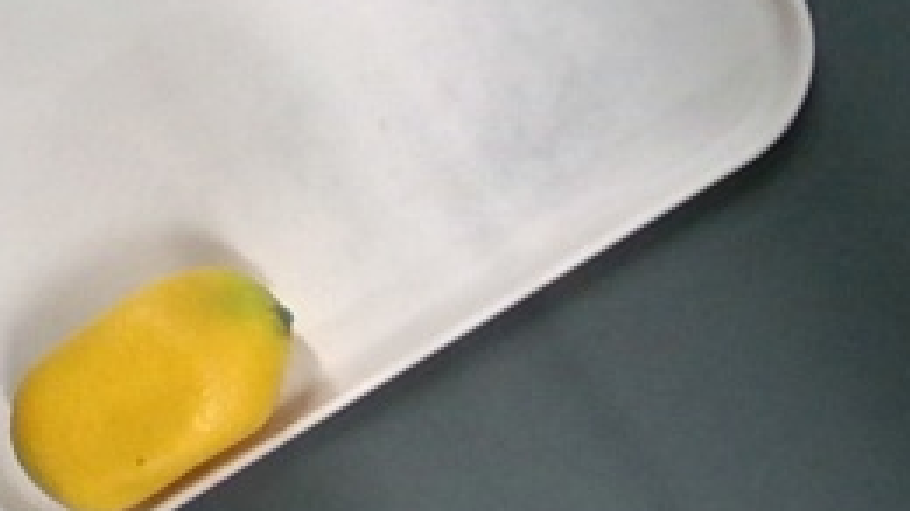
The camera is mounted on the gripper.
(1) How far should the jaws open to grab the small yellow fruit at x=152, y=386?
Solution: Approximately 1.9in
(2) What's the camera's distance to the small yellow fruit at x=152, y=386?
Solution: Approximately 13.8in
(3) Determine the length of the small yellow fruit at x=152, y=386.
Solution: Approximately 3.2in
